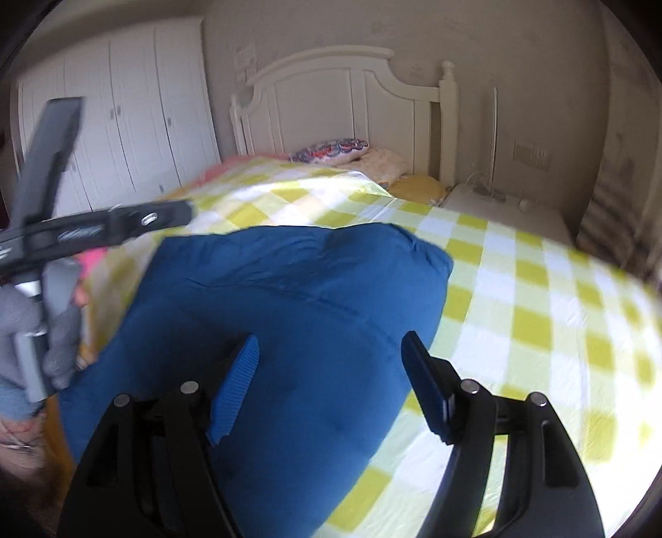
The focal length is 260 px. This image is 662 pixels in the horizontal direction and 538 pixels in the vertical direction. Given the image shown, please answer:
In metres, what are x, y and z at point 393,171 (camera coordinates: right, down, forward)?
(0.277, -0.454, 1.048)

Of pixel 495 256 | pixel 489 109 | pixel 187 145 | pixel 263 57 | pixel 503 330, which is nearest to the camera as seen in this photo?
pixel 503 330

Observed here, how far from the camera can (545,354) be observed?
0.692 feet

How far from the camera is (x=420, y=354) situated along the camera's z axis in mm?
94

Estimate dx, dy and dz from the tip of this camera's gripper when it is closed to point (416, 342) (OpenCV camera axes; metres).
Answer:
(0.035, -0.008, -0.028)

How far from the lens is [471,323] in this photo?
0.28 meters

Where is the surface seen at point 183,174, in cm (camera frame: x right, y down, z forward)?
(-118.6, -81.6, 174.1)

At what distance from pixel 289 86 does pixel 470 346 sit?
1.46 metres

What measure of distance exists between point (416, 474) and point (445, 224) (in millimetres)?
422

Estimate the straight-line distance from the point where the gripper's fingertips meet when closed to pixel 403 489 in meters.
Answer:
0.14

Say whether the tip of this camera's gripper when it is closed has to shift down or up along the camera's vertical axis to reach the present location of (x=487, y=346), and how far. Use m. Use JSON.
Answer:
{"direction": "down", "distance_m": 0.045}

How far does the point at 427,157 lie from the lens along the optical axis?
3.242ft

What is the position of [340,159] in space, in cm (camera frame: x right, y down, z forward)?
(4.7, -50.5, 105.2)

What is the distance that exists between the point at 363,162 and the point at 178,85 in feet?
5.71

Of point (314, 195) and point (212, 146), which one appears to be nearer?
point (314, 195)

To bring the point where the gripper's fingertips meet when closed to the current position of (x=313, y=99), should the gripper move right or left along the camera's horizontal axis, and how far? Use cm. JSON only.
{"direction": "left", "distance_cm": 8.9}

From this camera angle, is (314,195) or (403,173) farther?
(403,173)

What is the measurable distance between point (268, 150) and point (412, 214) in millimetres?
1325

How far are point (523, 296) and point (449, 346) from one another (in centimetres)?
14.8

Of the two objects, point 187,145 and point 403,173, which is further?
point 187,145

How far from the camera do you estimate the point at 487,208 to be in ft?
2.62

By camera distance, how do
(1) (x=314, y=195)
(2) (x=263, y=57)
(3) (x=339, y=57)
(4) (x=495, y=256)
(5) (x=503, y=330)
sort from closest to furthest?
(5) (x=503, y=330) < (4) (x=495, y=256) < (1) (x=314, y=195) < (3) (x=339, y=57) < (2) (x=263, y=57)

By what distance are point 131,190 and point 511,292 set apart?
220.5 centimetres

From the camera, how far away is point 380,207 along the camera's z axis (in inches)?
20.84

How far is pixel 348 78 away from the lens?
3.102ft

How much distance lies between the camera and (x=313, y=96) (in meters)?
1.10

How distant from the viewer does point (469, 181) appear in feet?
3.12
